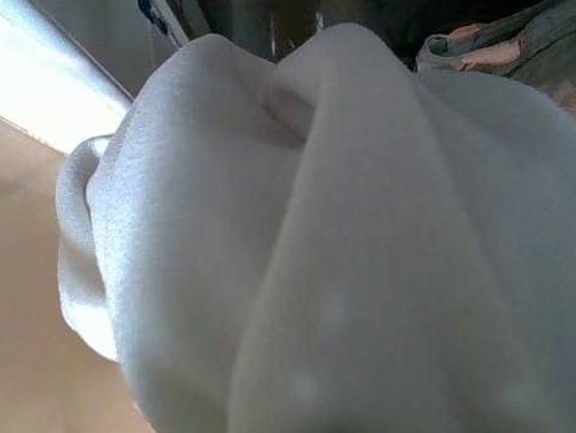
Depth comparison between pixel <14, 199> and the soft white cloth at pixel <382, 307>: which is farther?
pixel <14, 199>
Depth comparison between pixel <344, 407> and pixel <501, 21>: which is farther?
pixel <501, 21>
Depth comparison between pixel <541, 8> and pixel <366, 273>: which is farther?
pixel <541, 8>
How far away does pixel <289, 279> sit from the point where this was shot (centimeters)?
approx. 8.0 centimeters
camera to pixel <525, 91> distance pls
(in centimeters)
approx. 9.2 centimeters
